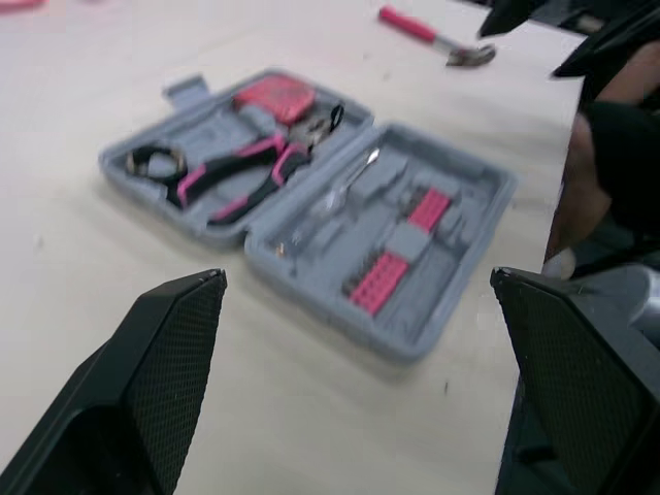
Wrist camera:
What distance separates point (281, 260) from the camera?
0.228m

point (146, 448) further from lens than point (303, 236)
no

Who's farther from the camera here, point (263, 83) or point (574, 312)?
point (263, 83)

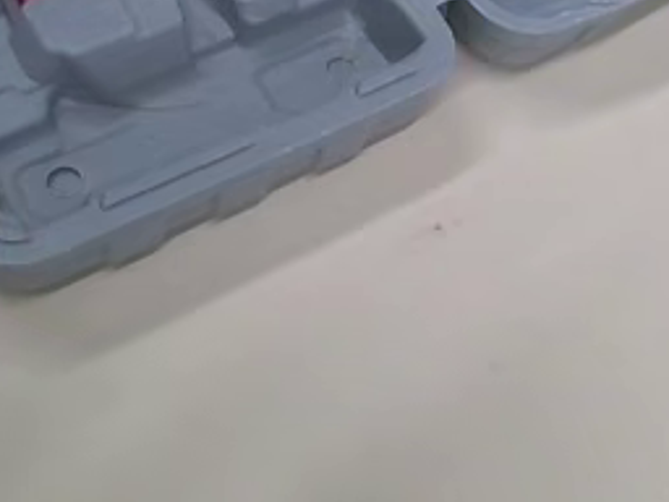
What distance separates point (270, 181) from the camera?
0.224m

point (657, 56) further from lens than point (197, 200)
yes

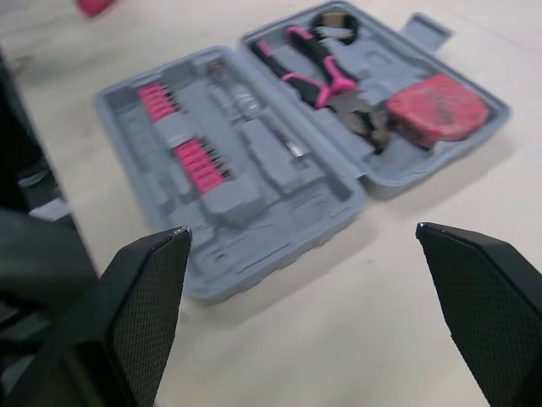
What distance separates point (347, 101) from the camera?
0.246m

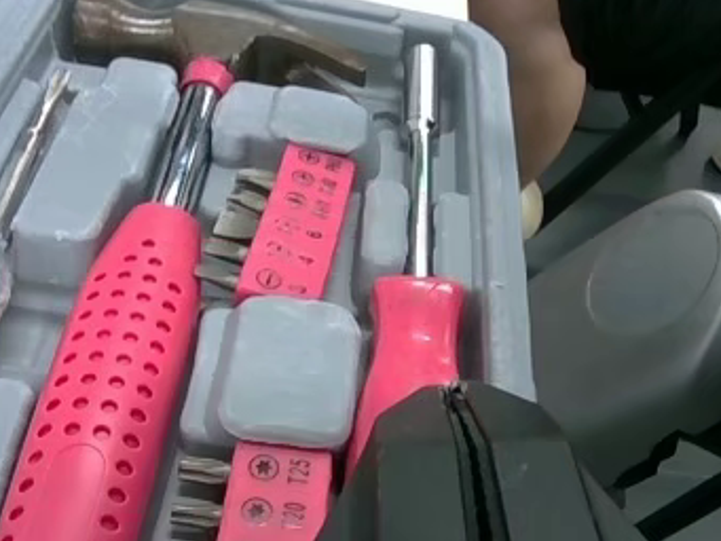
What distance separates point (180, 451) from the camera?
0.137m

